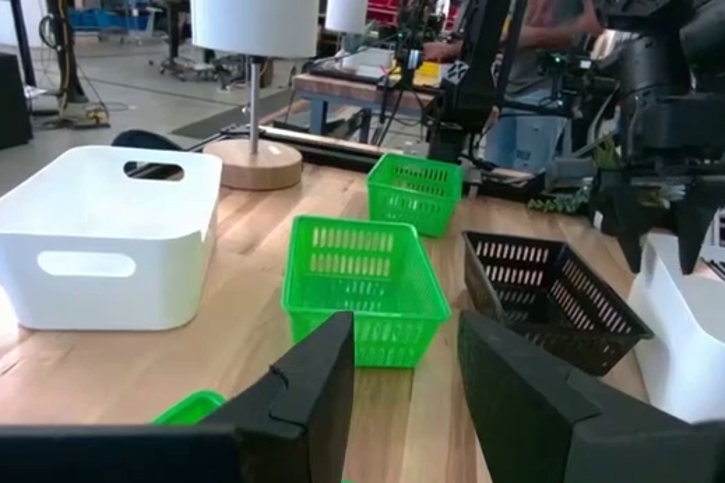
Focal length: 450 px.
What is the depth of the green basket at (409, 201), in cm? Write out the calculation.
Actual span ≈ 10.8 cm
Edge pixels: (367, 185), (456, 203)
Span in the image = √((456 − 367)² + (203 − 185)²) = 91 px
Depth = focal length × actual span ÷ span in the image = 450 × 10.8 ÷ 91 = 53.4 cm
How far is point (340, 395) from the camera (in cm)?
7.6
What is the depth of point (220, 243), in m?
0.486
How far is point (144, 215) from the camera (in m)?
0.475
